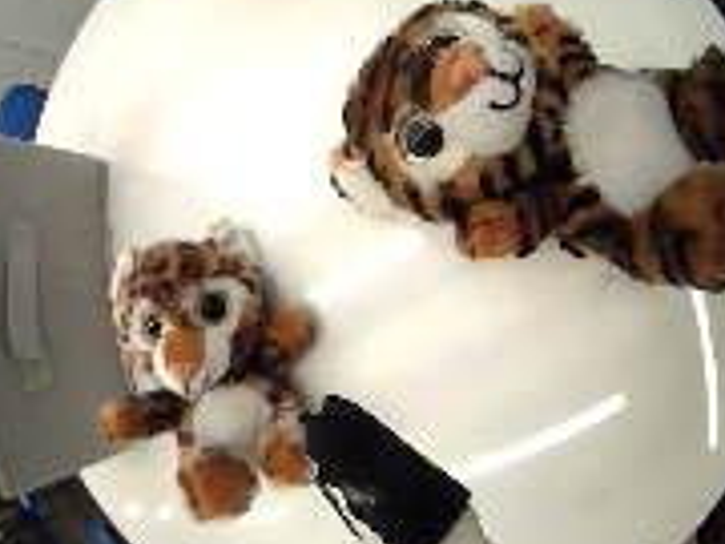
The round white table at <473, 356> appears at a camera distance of 151 millimeters.
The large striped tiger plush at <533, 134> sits 91 millimeters from the camera.
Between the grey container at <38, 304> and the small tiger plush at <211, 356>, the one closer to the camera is the small tiger plush.
